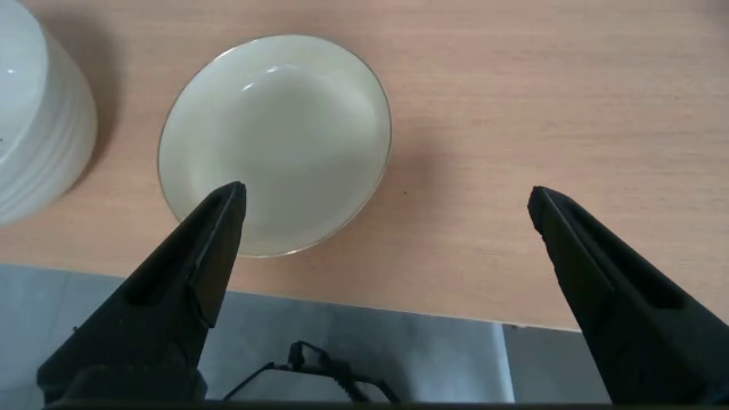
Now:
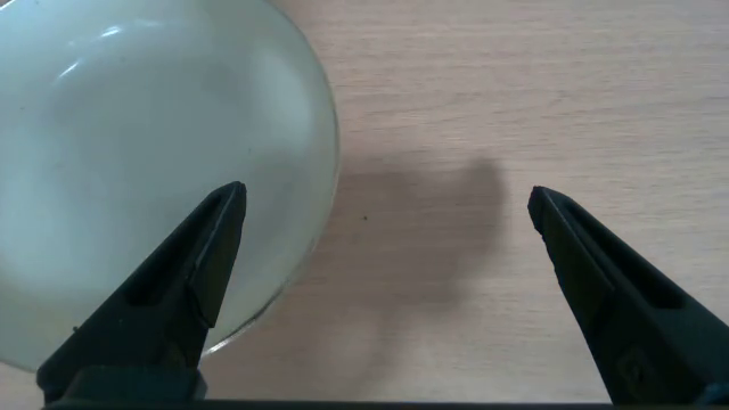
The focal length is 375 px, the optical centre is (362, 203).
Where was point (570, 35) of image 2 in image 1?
[558, 84]
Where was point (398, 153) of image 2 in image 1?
[431, 155]
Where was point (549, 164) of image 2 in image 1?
[534, 168]
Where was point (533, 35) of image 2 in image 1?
[532, 83]
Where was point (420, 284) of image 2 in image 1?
[438, 239]
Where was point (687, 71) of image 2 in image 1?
[643, 112]
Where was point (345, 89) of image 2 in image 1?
[401, 113]
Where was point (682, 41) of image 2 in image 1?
[642, 91]
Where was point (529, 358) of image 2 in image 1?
[507, 294]
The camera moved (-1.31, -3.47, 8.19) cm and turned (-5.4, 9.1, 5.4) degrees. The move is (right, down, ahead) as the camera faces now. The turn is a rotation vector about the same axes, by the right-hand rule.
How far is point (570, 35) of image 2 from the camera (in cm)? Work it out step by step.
In image 1: (558, 84)
Lens distortion: small
Corrected for the turn = (558, 84) rotated by (5.4, -9.1, -5.4) degrees = (480, 38)
Parallax in x = 480 - 570 = -90 px
Pixels from centre = 480 - 362 = 118 px
Depth = (focal length · move right - pixels from centre · move ahead) / parallax = (375 · (-1.31) - 118 · 8.19) / (-90) = (-491.25 - 966.42) / (-90) = -1457.67 / (-90) = 16.2 cm
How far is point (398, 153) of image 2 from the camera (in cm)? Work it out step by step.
In image 1: (431, 155)
Lens distortion: small
Corrected for the turn = (431, 155) rotated by (5.4, -9.1, -5.4) degrees = (365, 116)
Parallax in y = 116 - 153 = -37 px
Pixels from centre = 116 - 203 = -87 px
Depth = (focal length · move down - pixels from centre · move ahead) / parallax = (375 · (-3.47) - (-87) · 8.19) / (-37) = (-1301.25 - (-712.53)) / (-37) = -588.72 / (-37) = 15.9 cm
